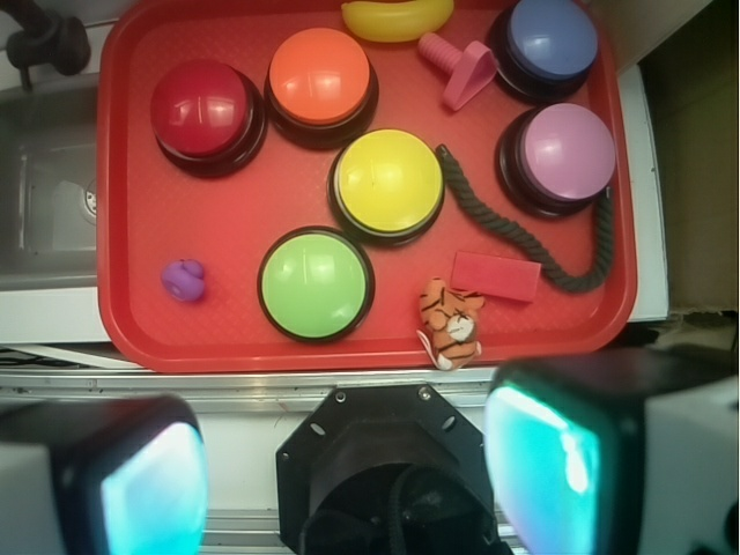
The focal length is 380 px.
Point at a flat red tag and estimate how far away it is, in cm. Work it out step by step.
Position in the image: (494, 276)
Edges: (452, 268), (538, 283)
Apparent span = √((538 - 452)² + (283 - 268)²) = 87 px
Real span ≈ 6.2 cm
Distance = focal length · real span / apparent span = 380 · 6.2 / 87 = 27.1 cm
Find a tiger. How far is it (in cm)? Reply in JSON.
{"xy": [451, 323], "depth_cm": 25.7}
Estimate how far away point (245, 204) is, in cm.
29.4
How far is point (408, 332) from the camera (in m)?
0.296
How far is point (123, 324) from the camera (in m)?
0.286
